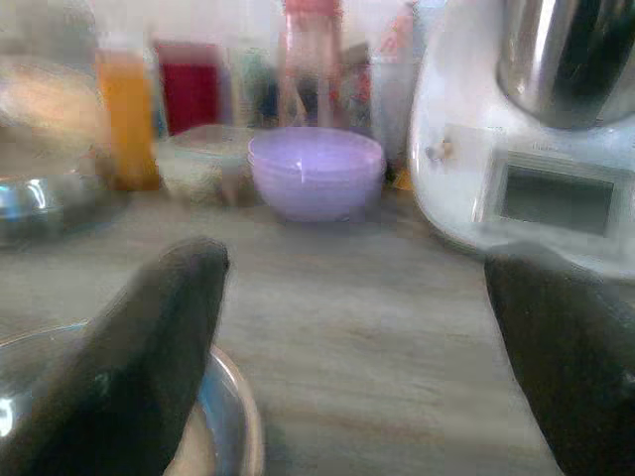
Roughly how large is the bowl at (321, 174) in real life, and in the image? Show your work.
Physical span: about 12.3 cm
Edge pixels: (253, 174), (383, 174)
Span in the image = 383 - 253 = 130 px
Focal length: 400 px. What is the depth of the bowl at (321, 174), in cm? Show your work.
Distance = focal length * physical span / span in the image = 400 * 12.3 / 130 = 37.8 cm
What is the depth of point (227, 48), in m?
0.625
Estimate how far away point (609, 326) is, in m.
0.062
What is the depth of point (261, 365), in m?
0.236
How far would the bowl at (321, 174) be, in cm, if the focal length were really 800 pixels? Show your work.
Distance = focal length * physical span / span in the image = 800 * 12.3 / 130 = 75.7 cm
